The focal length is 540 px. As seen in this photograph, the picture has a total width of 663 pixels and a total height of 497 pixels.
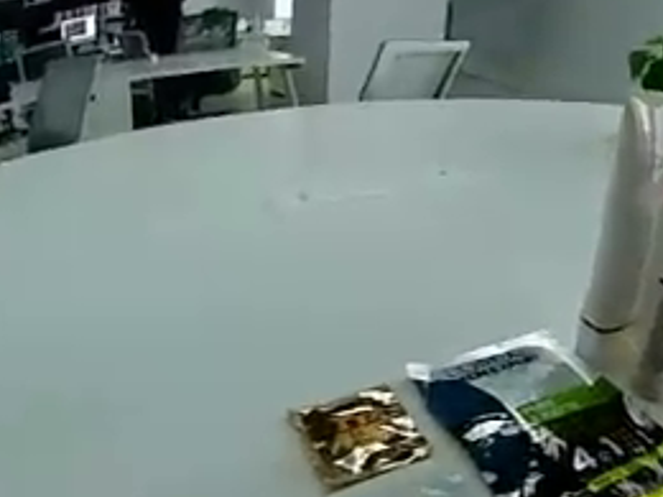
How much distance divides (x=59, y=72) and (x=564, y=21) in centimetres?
270.0

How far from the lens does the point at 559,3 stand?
2.84 meters

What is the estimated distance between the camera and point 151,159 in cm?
84.4

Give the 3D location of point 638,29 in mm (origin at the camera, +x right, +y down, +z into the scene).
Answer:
(1564, -1255, 2399)

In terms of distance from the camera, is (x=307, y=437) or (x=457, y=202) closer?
(x=307, y=437)

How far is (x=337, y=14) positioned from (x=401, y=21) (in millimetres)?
394

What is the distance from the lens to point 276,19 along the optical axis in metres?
5.81

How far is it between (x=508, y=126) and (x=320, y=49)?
208.7 centimetres

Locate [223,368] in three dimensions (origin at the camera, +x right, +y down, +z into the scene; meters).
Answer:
(-0.073, 0.077, 0.349)

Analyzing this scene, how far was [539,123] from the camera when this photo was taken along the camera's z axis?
109.5 cm

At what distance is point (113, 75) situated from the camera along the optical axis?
2414 mm

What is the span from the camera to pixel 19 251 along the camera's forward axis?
21.70 inches

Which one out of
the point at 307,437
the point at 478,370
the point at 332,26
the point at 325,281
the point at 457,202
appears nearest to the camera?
the point at 307,437

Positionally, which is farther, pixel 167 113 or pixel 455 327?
pixel 167 113

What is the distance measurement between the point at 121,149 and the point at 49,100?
130.0 cm

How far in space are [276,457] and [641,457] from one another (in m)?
0.20

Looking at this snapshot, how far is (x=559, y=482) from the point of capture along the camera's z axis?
240 mm

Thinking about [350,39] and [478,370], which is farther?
[350,39]

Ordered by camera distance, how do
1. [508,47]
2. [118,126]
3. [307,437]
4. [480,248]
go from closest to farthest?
[307,437], [480,248], [118,126], [508,47]

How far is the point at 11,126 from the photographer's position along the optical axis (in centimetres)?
458.0

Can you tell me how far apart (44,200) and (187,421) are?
0.55 m

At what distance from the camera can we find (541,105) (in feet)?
4.32

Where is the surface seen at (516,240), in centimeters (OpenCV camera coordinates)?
(18.3, -1.0, 51.9)
